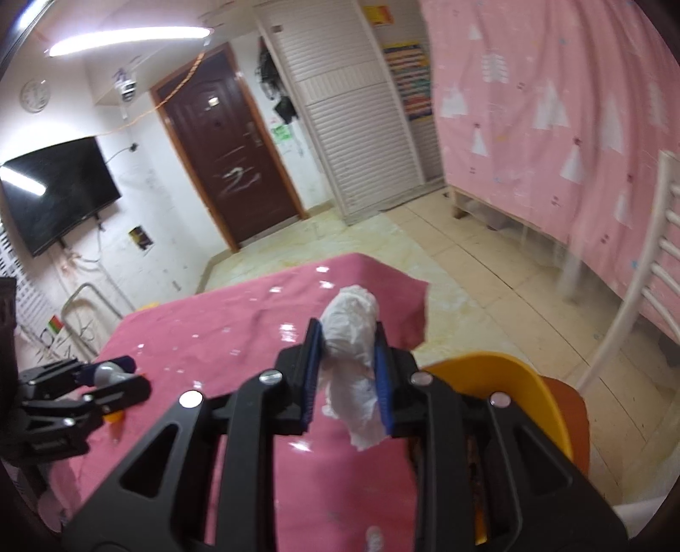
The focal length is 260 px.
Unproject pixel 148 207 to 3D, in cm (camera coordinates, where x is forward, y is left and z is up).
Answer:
(174.1, 168.6, 52.2)

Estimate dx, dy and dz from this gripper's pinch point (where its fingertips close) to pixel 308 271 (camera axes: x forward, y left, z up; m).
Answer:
(0.183, 0.045, 0.031)

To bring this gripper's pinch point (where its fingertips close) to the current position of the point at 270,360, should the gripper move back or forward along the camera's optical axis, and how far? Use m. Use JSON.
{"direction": "forward", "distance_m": 0.088}

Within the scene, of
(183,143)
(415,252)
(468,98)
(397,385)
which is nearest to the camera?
(397,385)

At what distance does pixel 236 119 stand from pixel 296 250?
1414 mm

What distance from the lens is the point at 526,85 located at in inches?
26.90

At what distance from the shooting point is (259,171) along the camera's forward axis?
2349 mm

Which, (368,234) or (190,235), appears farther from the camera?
(190,235)

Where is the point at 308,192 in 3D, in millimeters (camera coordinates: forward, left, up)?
(2548, 361, 752)

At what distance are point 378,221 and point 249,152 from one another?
55.89 inches

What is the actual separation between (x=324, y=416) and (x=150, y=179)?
264.9 cm

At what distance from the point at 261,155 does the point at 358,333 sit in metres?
2.569

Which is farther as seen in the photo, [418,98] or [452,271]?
[418,98]

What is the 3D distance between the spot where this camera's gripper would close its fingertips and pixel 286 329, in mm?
130

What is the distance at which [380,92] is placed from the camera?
5.398 ft

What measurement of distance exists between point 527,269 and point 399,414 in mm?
1349

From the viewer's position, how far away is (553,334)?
0.771m

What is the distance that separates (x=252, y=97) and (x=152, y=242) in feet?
5.071

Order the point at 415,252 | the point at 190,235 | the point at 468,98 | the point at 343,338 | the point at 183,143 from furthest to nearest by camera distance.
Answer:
the point at 190,235
the point at 183,143
the point at 415,252
the point at 468,98
the point at 343,338

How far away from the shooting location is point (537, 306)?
905mm

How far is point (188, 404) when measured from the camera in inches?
2.38

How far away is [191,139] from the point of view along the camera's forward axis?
2.007 m

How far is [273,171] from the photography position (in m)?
2.371

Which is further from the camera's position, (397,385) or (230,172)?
(230,172)

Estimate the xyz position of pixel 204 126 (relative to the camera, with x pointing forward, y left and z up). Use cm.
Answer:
(199.5, 135.2, 136.2)

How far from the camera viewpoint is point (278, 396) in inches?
2.89

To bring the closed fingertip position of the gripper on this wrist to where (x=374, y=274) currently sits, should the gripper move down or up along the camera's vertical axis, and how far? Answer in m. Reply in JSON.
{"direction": "up", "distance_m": 0.028}
